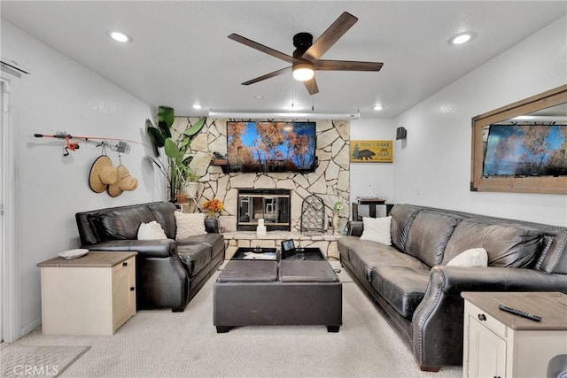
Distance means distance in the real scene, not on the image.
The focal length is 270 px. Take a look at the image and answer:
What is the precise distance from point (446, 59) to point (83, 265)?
13.0 feet

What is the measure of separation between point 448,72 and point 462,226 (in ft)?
5.80

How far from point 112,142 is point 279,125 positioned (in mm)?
2650

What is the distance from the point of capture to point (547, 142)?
2227 millimetres

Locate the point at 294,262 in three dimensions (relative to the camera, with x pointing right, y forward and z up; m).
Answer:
(0.12, 2.88, -0.77)

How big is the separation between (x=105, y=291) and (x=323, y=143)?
13.7ft

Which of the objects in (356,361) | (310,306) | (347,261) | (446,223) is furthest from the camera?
(347,261)

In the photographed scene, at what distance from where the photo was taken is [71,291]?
2363mm

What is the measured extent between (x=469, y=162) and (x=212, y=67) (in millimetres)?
3123

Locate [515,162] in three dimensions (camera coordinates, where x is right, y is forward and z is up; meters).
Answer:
(2.12, 2.51, 0.24)

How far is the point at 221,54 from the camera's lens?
9.07 feet

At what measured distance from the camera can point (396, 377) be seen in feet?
6.14

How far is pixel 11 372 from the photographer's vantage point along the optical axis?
1900 mm

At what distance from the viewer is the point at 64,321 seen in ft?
7.80

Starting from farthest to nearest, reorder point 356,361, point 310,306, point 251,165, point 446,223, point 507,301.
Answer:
point 251,165, point 446,223, point 310,306, point 356,361, point 507,301

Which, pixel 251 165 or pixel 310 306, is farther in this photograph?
pixel 251 165

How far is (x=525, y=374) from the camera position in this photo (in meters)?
1.32

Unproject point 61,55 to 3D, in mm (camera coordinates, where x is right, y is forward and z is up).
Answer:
(-2242, 2768, 1352)

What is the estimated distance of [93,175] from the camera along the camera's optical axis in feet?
10.4

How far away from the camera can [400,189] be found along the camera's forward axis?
506cm

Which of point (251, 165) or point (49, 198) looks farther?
point (251, 165)

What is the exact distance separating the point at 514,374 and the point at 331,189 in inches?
164
